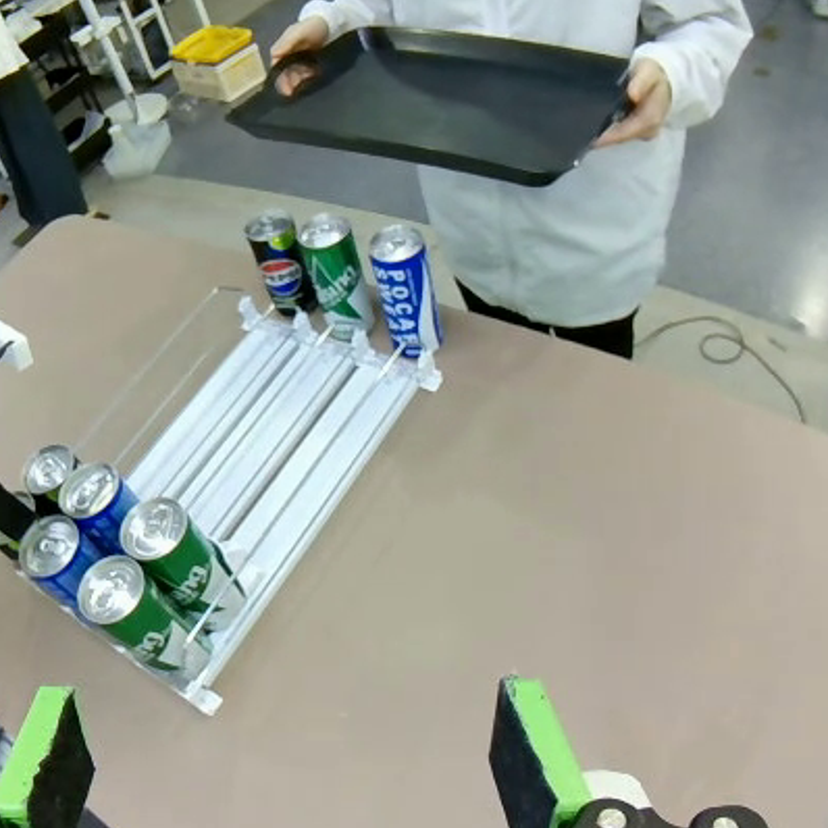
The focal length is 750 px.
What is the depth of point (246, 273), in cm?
88.6
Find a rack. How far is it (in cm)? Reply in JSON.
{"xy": [256, 419], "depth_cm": 74.2}
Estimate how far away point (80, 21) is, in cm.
281.0
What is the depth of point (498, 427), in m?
0.667
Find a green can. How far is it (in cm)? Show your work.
Pixel: (161, 535)
Edge pixels: (161, 586), (209, 540)
Span in the image = √((209 − 161)² + (586 − 540)²) = 66 px
True span ≈ 5.0 cm
Distance from the camera = focal length × true span ÷ span in the image = 750 × 5.0 ÷ 66 = 56.8 cm
